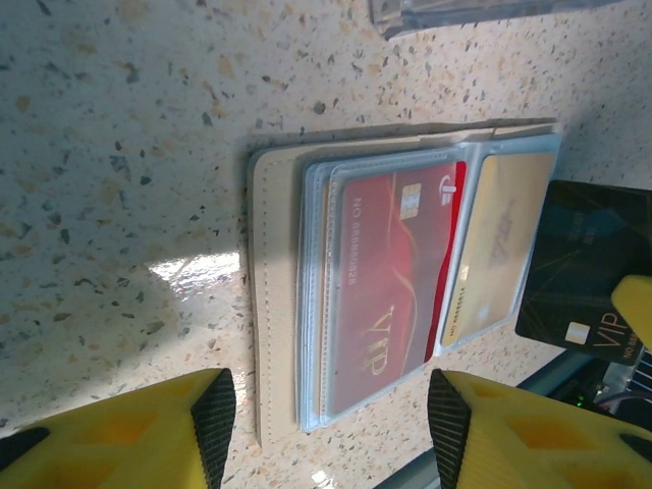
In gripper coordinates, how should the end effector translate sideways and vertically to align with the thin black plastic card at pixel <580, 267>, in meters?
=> It's 0.118 m to the right and 0.022 m down.
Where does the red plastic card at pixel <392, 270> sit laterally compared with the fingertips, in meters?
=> It comes to 0.020 m to the right.
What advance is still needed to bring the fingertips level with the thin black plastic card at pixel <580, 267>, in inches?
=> About 3.8 in along the axis.
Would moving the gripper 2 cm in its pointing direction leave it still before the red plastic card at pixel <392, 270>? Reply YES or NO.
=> YES
